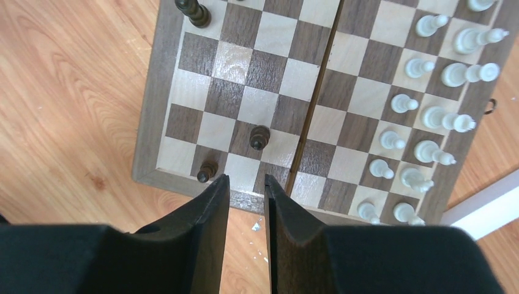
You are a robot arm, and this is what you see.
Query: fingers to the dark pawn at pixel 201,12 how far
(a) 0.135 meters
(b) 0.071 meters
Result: a
